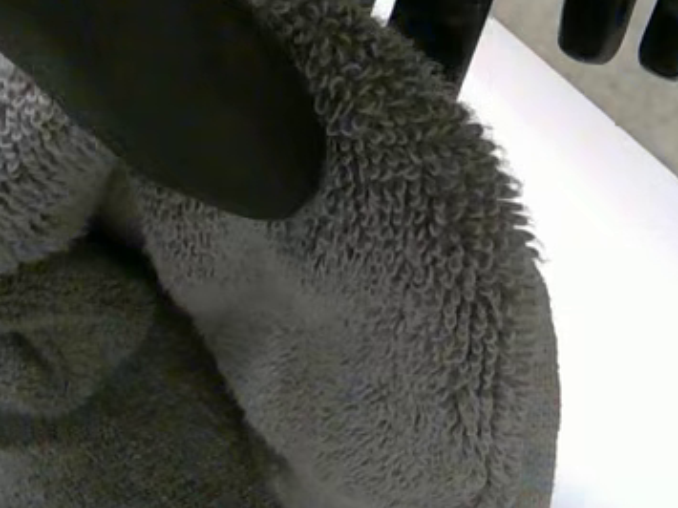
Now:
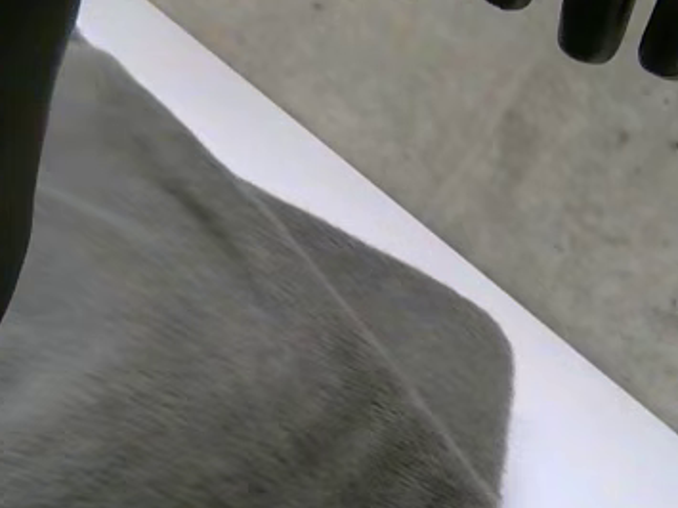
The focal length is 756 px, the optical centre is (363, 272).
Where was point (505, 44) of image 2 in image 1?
out of view
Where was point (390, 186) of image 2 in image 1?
out of view
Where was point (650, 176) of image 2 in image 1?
out of view
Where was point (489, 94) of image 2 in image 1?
out of view
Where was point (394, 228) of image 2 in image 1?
out of view
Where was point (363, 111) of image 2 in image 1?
out of view
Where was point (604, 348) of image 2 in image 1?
out of view
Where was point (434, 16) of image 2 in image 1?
out of view
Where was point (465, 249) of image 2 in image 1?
out of view
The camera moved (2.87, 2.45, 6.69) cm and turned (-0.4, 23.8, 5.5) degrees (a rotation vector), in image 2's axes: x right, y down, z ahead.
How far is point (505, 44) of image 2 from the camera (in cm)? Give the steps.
Match in image 1: out of view, so can't triangulate
Estimated depth ≈ 60.8 cm
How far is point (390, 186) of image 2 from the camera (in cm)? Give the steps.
Match in image 1: out of view, so can't triangulate
Estimated depth ≈ 67.4 cm
